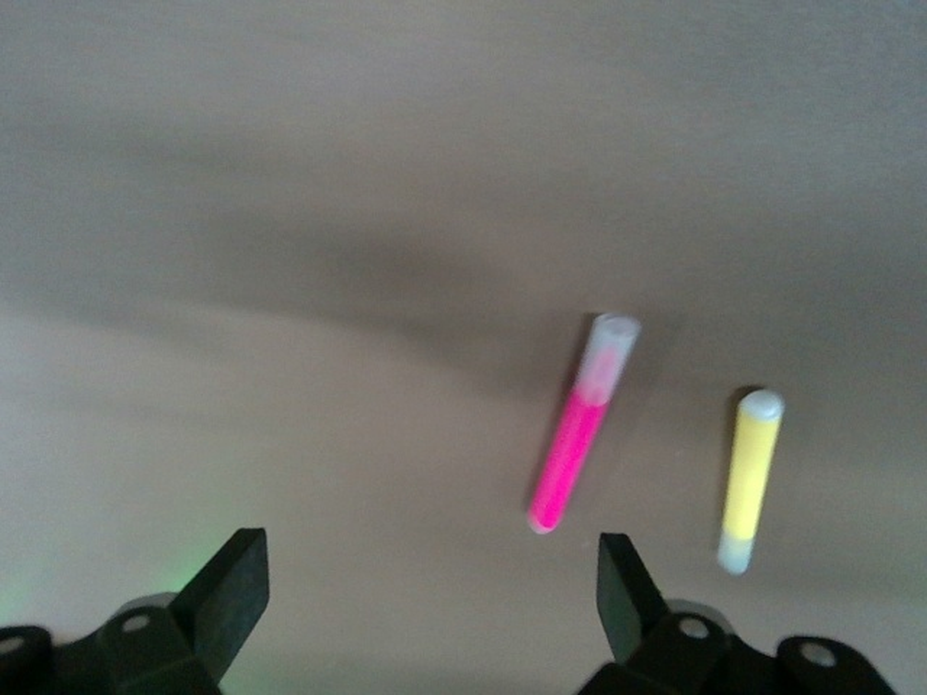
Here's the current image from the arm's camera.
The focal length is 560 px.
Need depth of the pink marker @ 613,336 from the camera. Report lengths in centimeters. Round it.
21
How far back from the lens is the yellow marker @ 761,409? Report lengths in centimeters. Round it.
23
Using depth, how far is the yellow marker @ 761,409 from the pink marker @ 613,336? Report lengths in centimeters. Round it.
7
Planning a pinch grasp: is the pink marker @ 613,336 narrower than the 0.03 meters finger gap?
Yes
